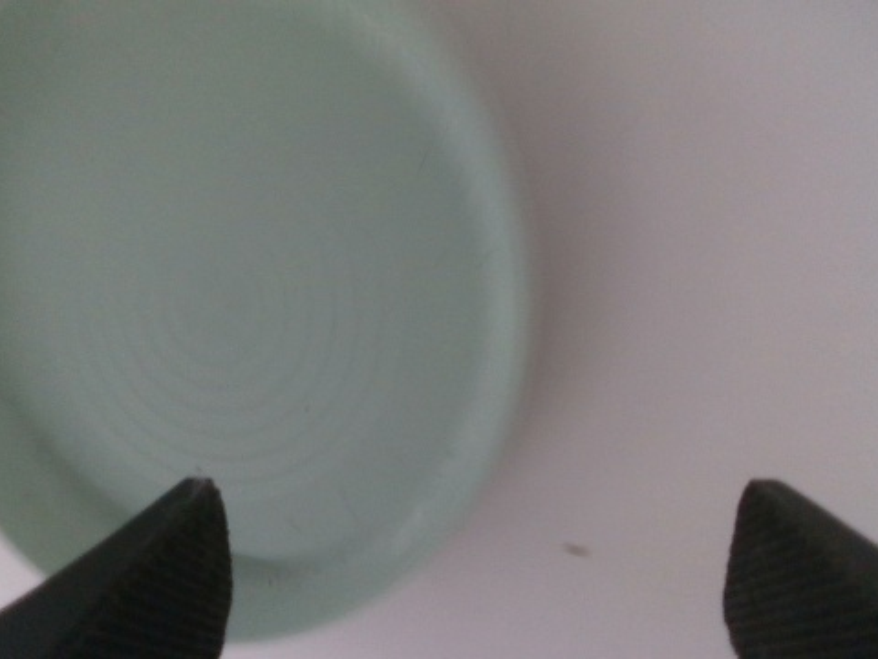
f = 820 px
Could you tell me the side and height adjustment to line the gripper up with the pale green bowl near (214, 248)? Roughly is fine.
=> 3 inches to the left, 0 inches up
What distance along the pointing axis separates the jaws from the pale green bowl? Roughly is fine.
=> 5 inches
